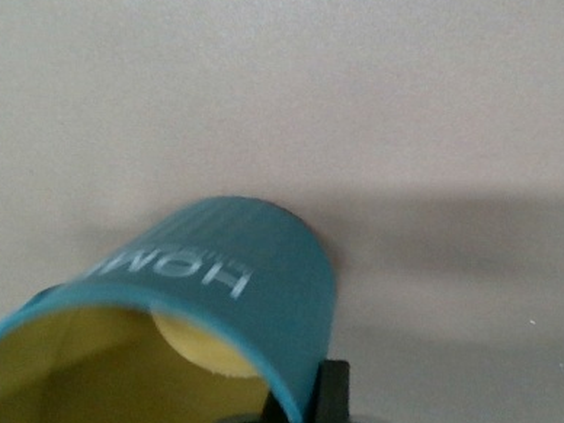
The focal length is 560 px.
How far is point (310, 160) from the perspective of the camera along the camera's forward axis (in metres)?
0.20

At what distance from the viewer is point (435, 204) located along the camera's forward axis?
0.20 m

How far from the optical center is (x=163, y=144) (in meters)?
0.21

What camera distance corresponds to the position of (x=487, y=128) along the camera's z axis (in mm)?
190

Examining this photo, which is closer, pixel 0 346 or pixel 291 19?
pixel 0 346

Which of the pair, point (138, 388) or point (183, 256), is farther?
point (138, 388)

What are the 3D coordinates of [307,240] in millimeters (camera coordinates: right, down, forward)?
(9, 10, 199)

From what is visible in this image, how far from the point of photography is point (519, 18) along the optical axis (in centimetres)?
17.9

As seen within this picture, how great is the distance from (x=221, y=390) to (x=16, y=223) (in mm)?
104

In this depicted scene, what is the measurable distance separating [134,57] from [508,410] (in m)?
0.20

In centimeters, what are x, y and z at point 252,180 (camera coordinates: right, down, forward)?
(-1.0, -1.1, 21.1)

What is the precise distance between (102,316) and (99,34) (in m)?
0.10

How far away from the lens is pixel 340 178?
204mm

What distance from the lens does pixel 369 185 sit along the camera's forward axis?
203 millimetres

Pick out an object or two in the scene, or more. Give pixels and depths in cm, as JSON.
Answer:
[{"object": "tilted cup", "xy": [198, 313], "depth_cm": 12.0}]

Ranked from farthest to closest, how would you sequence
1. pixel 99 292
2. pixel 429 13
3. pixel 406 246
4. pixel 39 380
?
pixel 406 246
pixel 429 13
pixel 39 380
pixel 99 292

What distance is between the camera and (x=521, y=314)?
203mm

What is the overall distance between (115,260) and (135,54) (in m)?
0.10
